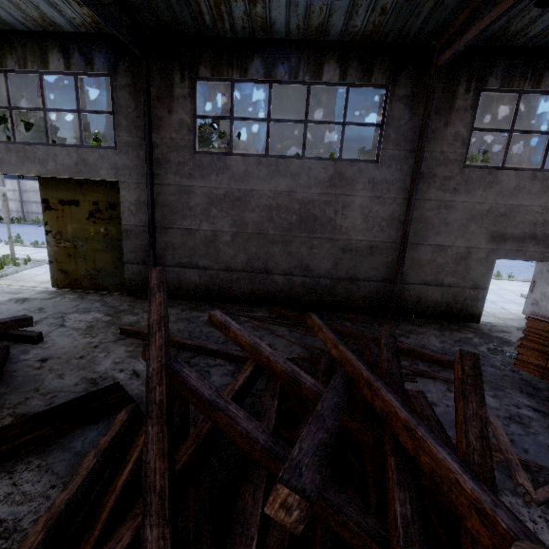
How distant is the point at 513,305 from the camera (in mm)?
12844

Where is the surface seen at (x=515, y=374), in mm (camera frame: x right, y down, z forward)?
(5614, 2344, 7357)

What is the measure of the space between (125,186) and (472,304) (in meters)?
11.8

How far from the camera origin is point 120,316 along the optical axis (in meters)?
8.81

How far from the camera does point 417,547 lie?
233 centimetres

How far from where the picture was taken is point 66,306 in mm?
9256

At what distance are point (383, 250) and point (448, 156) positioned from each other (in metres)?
3.21

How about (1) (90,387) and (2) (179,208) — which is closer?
(1) (90,387)

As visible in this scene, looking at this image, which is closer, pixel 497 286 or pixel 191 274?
pixel 191 274

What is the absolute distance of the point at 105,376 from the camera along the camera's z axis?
238 inches

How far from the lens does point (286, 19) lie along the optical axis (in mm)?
7601

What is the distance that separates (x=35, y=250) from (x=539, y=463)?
2163 centimetres

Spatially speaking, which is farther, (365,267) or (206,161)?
(365,267)

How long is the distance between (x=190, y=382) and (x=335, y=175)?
7.52m

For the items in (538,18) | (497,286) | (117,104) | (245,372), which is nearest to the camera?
(245,372)

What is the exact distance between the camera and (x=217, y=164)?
9261 millimetres

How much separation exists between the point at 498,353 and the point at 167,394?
8.66 meters

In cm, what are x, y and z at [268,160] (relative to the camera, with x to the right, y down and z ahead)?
(-21, -344, 920)

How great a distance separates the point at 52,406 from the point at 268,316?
5849 millimetres

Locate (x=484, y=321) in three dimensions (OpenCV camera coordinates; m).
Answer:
(7.25, 1.63, 10.84)

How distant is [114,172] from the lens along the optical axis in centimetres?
940

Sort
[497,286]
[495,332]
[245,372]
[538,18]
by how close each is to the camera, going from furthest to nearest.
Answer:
1. [497,286]
2. [495,332]
3. [538,18]
4. [245,372]

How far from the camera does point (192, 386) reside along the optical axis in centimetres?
382
